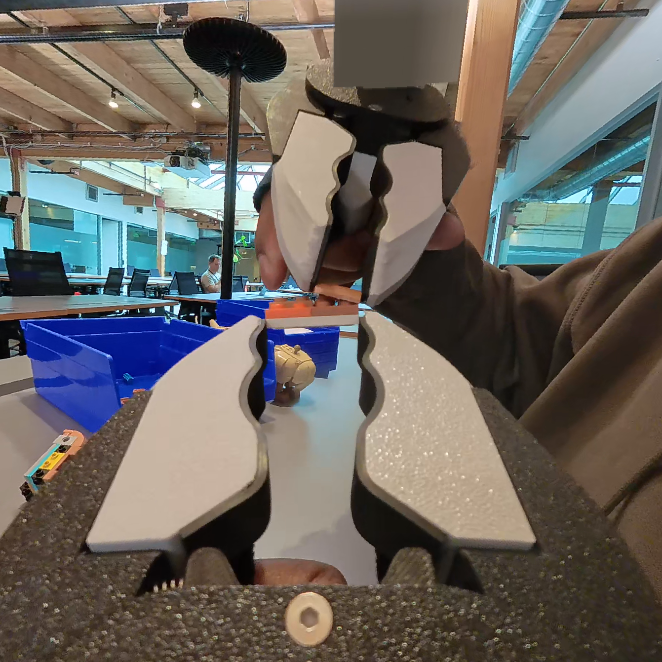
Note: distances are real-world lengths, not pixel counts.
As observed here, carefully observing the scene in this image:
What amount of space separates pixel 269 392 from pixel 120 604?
471 mm

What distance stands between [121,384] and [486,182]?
1.660 meters

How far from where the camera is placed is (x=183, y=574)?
6.2 centimetres

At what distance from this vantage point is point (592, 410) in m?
0.293

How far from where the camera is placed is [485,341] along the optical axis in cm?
35.1

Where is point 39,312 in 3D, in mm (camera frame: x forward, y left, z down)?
(1984, 1515, -89)

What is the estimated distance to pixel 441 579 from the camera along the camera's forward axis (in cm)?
6.5

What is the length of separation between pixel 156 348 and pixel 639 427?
656 mm

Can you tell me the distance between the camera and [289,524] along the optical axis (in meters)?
0.301

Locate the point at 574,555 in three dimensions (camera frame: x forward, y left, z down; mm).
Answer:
(61, -37, 34)

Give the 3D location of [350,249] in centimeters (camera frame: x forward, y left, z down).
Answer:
(21.7, -0.9, -4.3)

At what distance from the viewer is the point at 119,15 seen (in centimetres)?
392.0

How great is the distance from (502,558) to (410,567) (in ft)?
0.048

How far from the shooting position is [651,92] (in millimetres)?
2813

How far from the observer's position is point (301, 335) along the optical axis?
3.163ft

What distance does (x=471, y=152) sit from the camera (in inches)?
68.76
